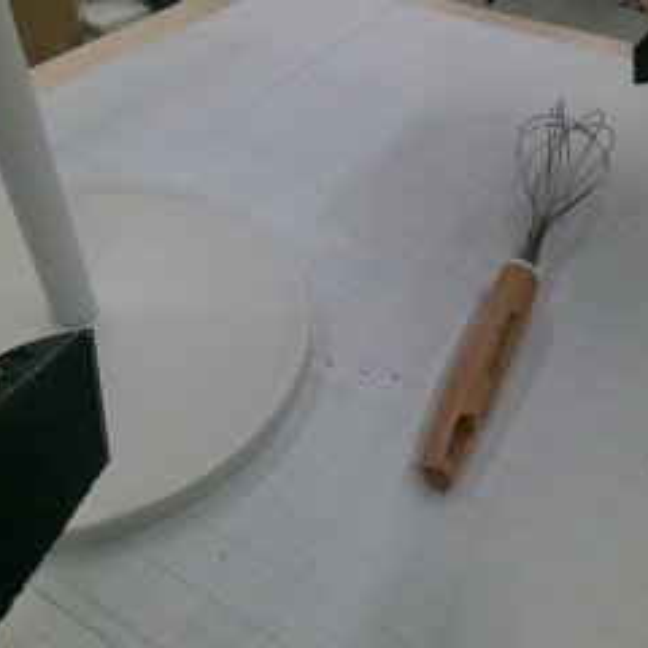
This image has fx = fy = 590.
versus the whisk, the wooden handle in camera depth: closer
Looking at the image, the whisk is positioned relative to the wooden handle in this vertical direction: up.
